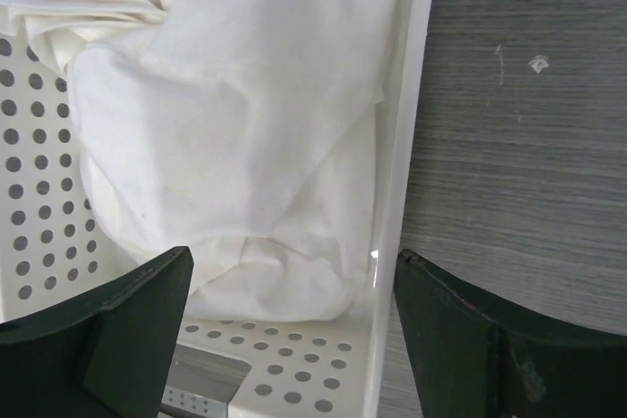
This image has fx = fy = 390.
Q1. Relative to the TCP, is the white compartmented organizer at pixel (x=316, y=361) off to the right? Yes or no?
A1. Yes

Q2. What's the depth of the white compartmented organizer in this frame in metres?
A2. It's 0.203 m away.

